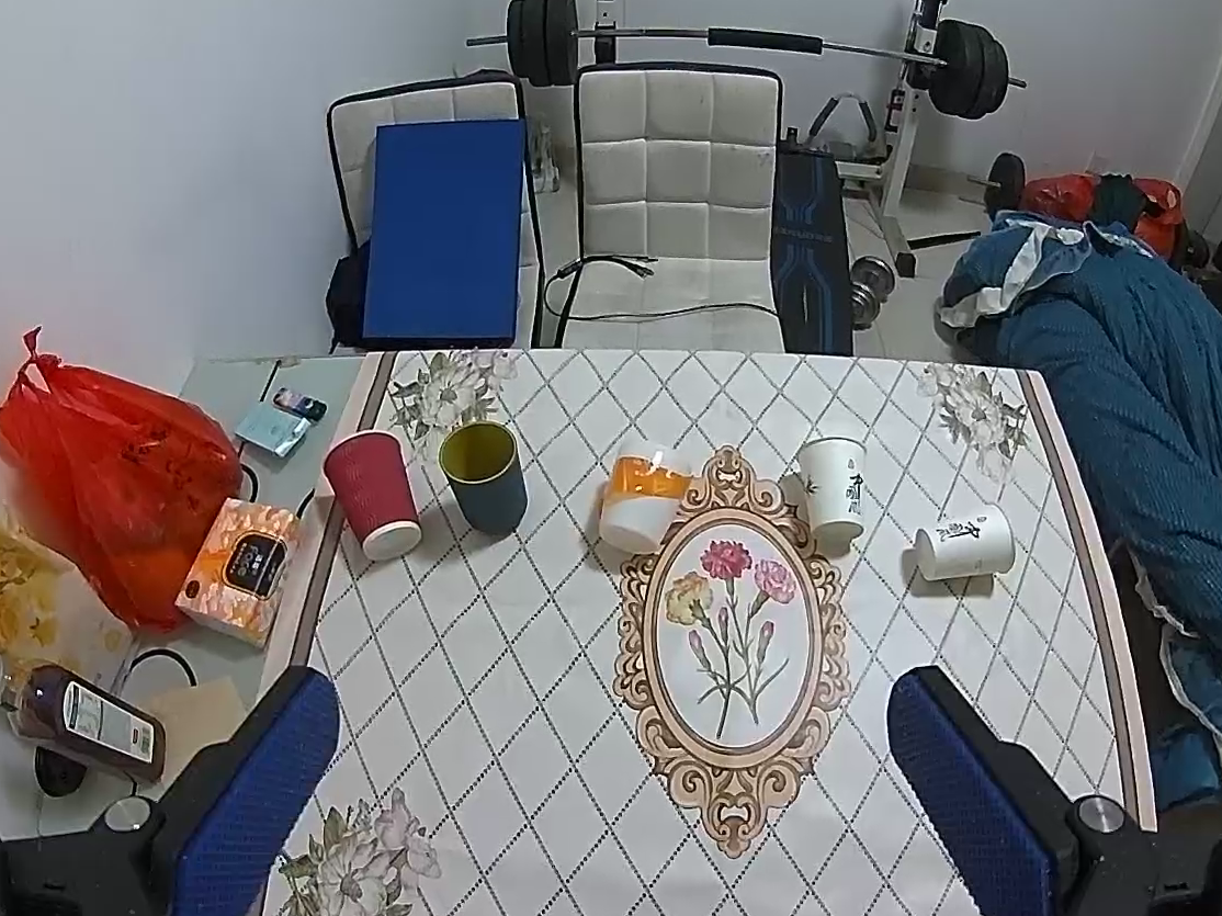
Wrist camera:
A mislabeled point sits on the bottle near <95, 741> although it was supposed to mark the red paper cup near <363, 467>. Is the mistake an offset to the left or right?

left

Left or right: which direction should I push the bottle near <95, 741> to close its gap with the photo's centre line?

right

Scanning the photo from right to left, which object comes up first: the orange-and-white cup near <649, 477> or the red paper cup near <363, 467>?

the orange-and-white cup

